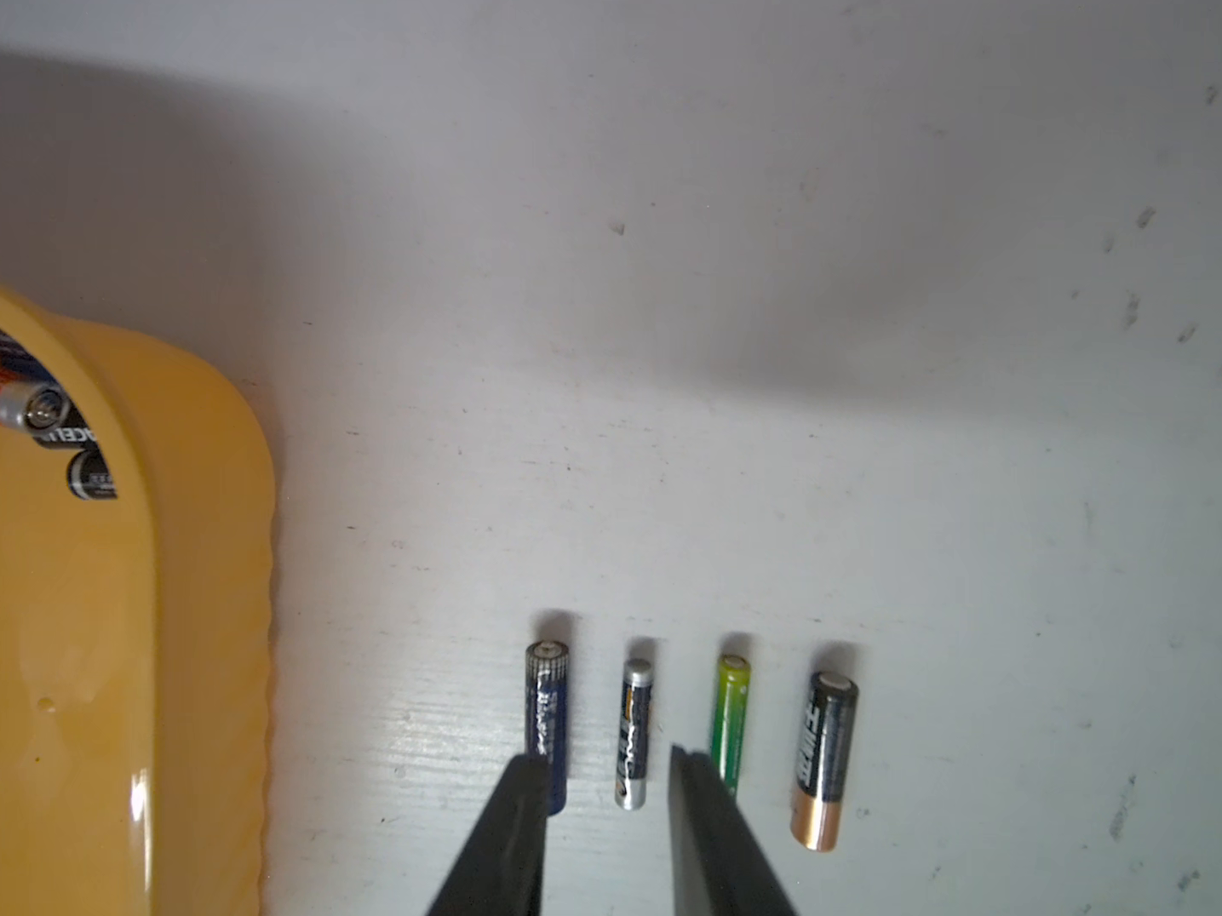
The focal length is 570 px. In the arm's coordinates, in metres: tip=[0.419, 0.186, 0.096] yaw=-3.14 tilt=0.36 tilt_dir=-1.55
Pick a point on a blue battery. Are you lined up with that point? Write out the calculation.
Blue battery: at (547, 654)
Where the gripper would land: (604, 605)
Gap right in the picture ≈ -0.017 m
Gap up in the picture ≈ -0.011 m
Picture right, in the arm's axes = (cos(yaw), sin(yaw)) = (cos(-3.14), sin(-3.14)) = (-1.000, -0.002)
Picture up, in the arm's axes = (-sin(yaw), cos(yaw)) = (0.002, -1.000)
Move = gap right × picture right + gap up × picture up = -0.017 × (-1.000, -0.002) + (-0.011) × (0.002, -1.000) = (0.017, 0.011) m
Target = tip + move = (0.419, 0.186) + (0.017, 0.011) = (0.436, 0.197) m
Length of the move = √(0.017² + 0.011²) = 0.02025 m
Lined up (within 0.02 m)? 0.02025 ≥ 0.02, so no
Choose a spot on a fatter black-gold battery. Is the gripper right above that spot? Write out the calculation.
Fatter black-gold battery: at (831, 700)
Where the gripper would land: (604, 605)
Gap right in the picture ≈ 0.067 m
Gap up in the picture ≈ -0.022 m
Picture right, in the arm's axes = (cos(yaw), sin(yaw)) = (cos(-3.14), sin(-3.14)) = (-1.000, -0.002)
Picture up, in the arm's axes = (-sin(yaw), cos(yaw)) = (0.002, -1.000)
Move = gap right × picture right + gap up × picture up = 0.067 × (-1.000, -0.002) + (-0.022) × (0.002, -1.000) = (-0.067, 0.022) m
Target = tip + move = (0.419, 0.186) + (-0.067, 0.022) = (0.352, 0.208) m
Length of the move = √((-0.067)² + 0.022²) = 0.071 m
Lined up (within 0.02 m)? 0.071 ≥ 0.02, so no
